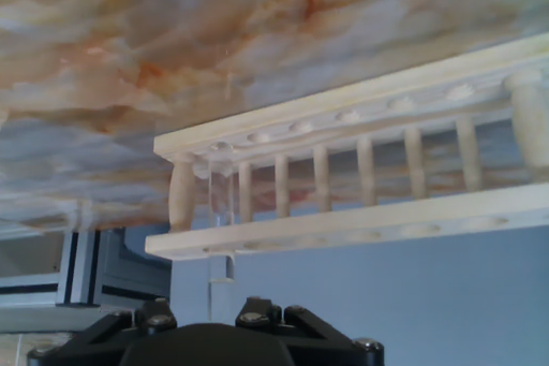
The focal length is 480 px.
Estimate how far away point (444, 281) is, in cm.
56.1
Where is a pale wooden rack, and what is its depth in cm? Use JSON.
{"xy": [477, 88], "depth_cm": 25.1}
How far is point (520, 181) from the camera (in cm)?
41.2
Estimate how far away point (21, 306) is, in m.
0.736
